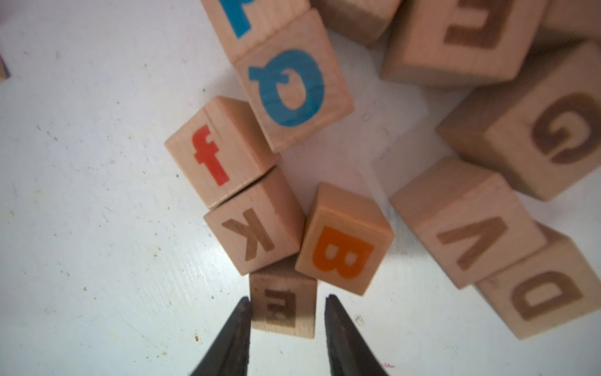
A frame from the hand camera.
An arm moving in from the image's left side grabs the first object it reaches horizontally. Which is it, the small light-wood cube near (x=460, y=206) or the light-wood letter block near (x=289, y=72)?
(A) the light-wood letter block (B) the small light-wood cube
(A) the light-wood letter block
Going left to right through the image, is the small light-wood cube near (x=460, y=206) the first of the light-wood letter block near (x=289, y=72) and the small light-wood cube near (x=460, y=206) you would count?
(A) yes (B) no
(B) no
If you slide a sheet of paper down over the printed photo from its top edge, which of the light-wood letter block near (x=289, y=72) or the small light-wood cube near (x=460, y=206) gets hidden first?
(A) the small light-wood cube (B) the light-wood letter block
(B) the light-wood letter block
